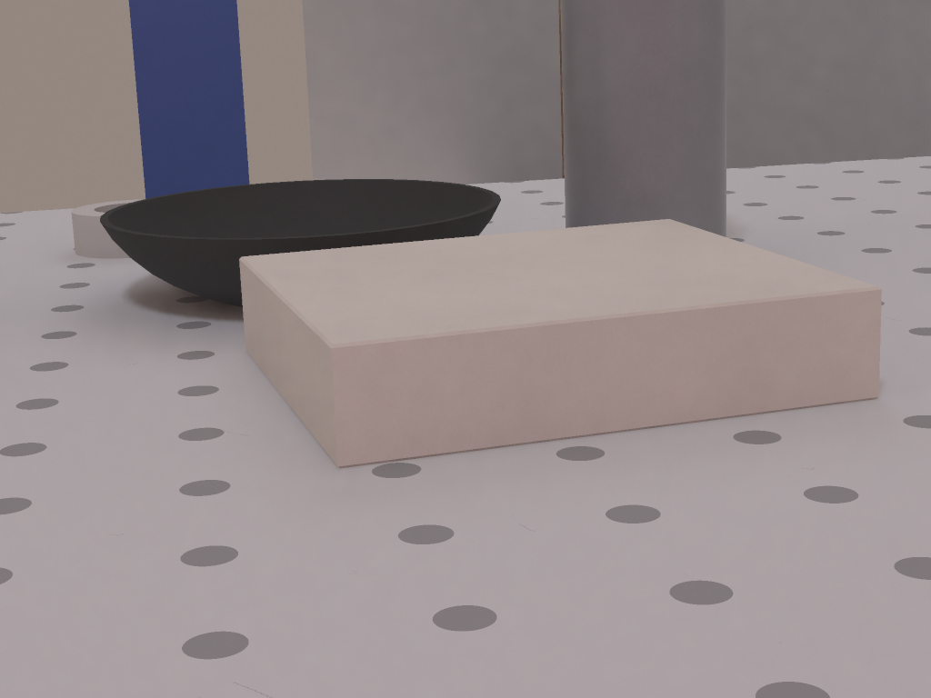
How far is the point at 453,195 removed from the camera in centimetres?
64.3

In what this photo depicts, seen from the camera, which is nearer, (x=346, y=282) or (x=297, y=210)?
(x=346, y=282)

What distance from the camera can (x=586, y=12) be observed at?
1.956 ft

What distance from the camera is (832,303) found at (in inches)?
16.51

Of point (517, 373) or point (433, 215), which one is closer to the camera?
point (517, 373)

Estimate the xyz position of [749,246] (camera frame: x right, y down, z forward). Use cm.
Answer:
(8.9, -3.2, 48.9)

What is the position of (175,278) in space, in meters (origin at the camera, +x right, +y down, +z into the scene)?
(-0.104, -0.025, 0.562)

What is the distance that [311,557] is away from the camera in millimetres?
330

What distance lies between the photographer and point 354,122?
5.80m

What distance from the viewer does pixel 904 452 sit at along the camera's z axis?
385mm

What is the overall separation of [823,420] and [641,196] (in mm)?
206

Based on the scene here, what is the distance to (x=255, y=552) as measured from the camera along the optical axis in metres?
0.33

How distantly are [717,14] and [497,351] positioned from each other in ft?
0.85

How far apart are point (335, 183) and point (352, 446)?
0.30 m

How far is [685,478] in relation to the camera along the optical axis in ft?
1.22

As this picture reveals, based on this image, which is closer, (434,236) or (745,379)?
(745,379)

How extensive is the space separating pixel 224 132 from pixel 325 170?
7.507 feet
